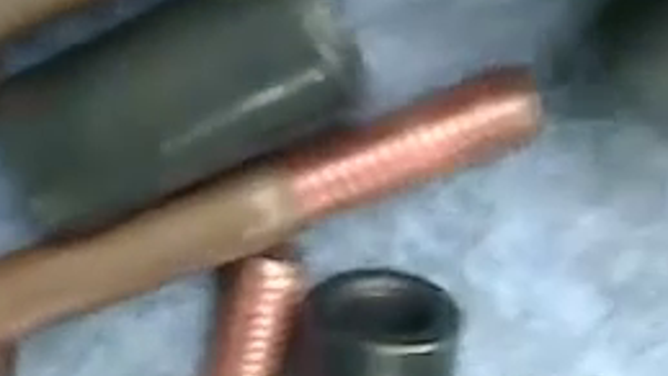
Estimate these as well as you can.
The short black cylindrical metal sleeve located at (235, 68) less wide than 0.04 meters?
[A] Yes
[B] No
[A]
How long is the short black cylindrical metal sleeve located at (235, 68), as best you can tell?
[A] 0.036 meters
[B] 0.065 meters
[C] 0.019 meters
[A]
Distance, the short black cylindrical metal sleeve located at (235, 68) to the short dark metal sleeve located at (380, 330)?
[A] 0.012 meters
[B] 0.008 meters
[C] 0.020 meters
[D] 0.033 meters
[D]
